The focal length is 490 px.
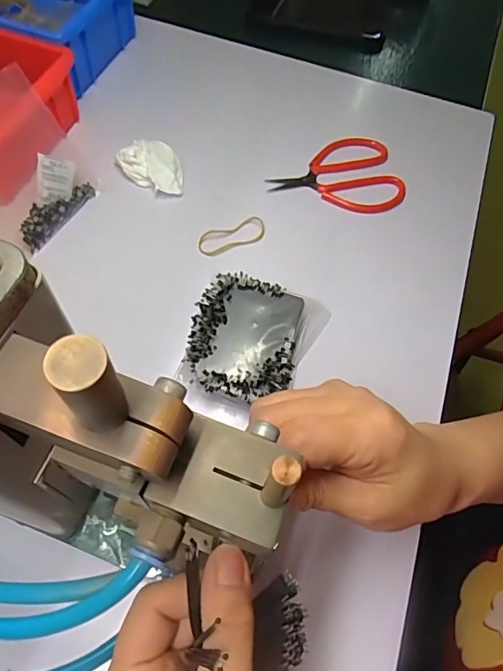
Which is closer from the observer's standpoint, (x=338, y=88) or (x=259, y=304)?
(x=259, y=304)

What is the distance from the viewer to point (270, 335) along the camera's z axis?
33.0cm

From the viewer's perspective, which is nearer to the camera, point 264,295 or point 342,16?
point 264,295

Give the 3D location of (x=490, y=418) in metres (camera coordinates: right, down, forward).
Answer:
(0.159, 0.056, 0.324)

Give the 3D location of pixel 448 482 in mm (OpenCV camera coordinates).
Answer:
(101, 75, 249)

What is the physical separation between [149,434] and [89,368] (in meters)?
0.033

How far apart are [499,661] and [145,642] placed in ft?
0.771

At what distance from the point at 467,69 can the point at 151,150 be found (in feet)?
2.041

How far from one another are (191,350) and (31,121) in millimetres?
208

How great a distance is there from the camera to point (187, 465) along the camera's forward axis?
5.86 inches

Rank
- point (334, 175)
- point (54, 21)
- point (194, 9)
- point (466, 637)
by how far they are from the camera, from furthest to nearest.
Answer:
point (194, 9) → point (54, 21) → point (334, 175) → point (466, 637)

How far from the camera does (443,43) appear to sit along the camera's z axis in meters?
0.725

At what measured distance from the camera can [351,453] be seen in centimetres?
20.9

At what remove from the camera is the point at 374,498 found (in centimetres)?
22.4

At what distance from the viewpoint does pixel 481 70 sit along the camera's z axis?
0.768 m

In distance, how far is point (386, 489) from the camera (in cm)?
22.3

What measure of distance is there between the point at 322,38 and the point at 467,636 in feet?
1.976

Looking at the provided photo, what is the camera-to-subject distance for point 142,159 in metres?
0.401

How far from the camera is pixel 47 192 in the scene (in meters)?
0.372

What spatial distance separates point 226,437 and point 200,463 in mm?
11

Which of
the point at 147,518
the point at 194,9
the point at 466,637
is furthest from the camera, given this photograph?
the point at 194,9

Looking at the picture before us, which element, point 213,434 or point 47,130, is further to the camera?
point 47,130

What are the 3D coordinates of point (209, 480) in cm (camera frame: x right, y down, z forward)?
(-1.3, 4.4, 14.7)
